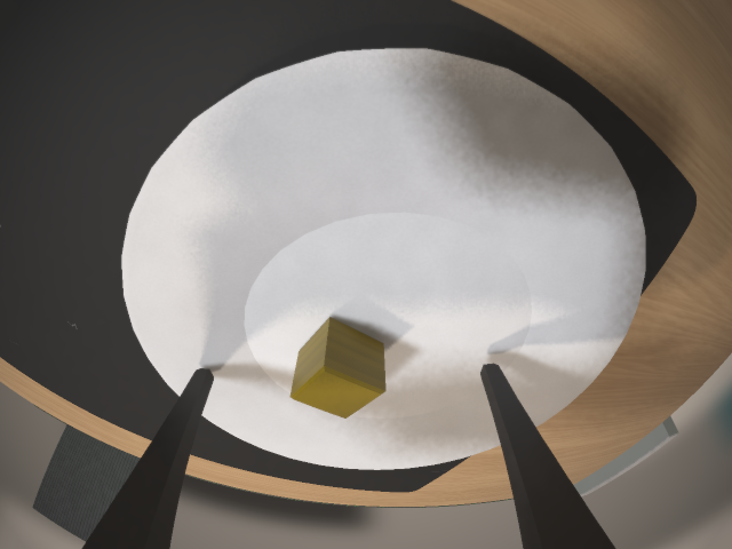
Query: Can you tell how far the spot at (x=33, y=349) is from the camera? Roughly is fine. Don't use digits.
Result: fourteen centimetres
Query: the depth at the cube near (x=339, y=370)? Roughly is fine. Don't use digits.
Result: nine centimetres
Query: How much distance lies between the cube near (x=339, y=370) and the plate near (x=387, y=246), point to point? Roughly is fine. Don't use digits.
Result: four centimetres
Query: does the plate near (x=387, y=246) exceed 4 centimetres in distance from the camera
Yes or no?
Result: yes
Query: distance camera the spot at (x=279, y=371)
Roughly is fine. Don't use digits.
Result: twelve centimetres
Query: quick check: the spot at (x=651, y=161) or the spot at (x=610, y=427) closer to cam?
Result: the spot at (x=651, y=161)
Query: How far is the spot at (x=610, y=427) away from the spot at (x=120, y=470)? Roughly is fine. Don't use digits.
Result: two hundred seventy-nine centimetres
Query: Give me the range from the camera to the spot at (x=13, y=309). Roughly is fine. Don't use digits.
Result: twelve centimetres
